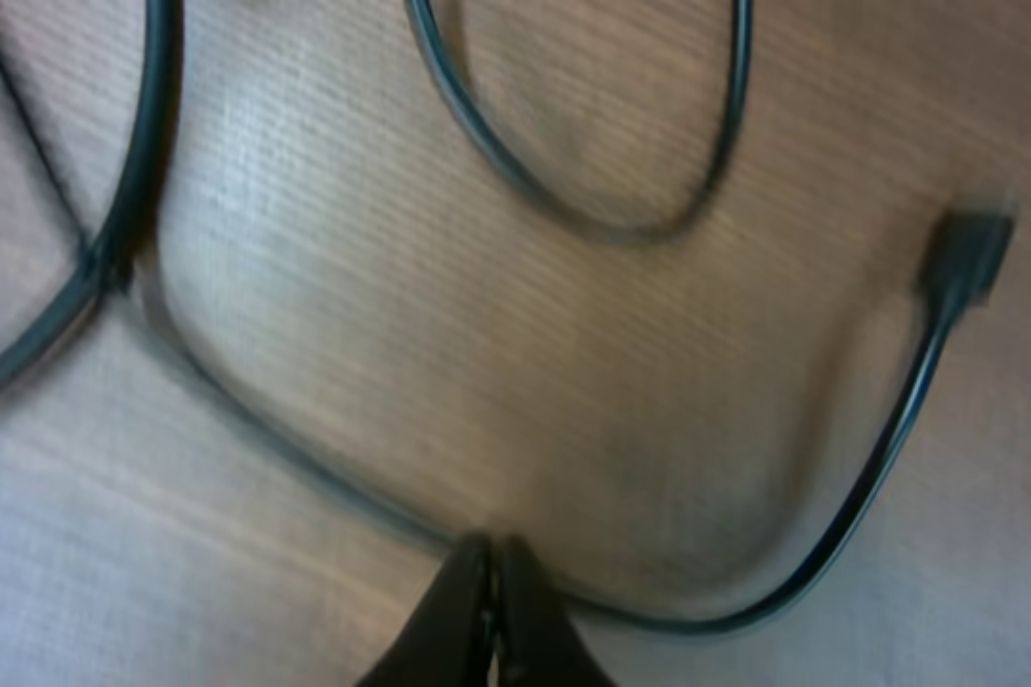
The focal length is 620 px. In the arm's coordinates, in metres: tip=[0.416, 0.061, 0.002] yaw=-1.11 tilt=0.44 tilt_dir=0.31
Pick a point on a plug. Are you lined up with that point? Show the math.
Plug: pixel (972, 231)
Going straight down, the gripper lands at: (490, 532)
Offset right in the picture ≈ 0.088 m
Offset up in the picture ≈ 0.054 m
Picture right, in the arm's axes = (cos(yaw), sin(yaw)) = (cos(-1.11), sin(-1.11)) = (0.445, -0.896)
Picture up, in the arm's axes = (-sin(yaw), cos(yaw)) = (0.896, 0.445)
Move = offset right × picture right + offset up × picture up = 0.088 × (0.445, -0.896) + 0.054 × (0.896, 0.445) = (0.088, -0.055) m
New position = tip + move = (0.416, 0.061) + (0.088, -0.055) = (0.504, 0.006) m
Length of the move = √(0.088² + (-0.055)²) = 0.104 m
Lined up (within 0.02 m)? 0.104 ≥ 0.02, so no
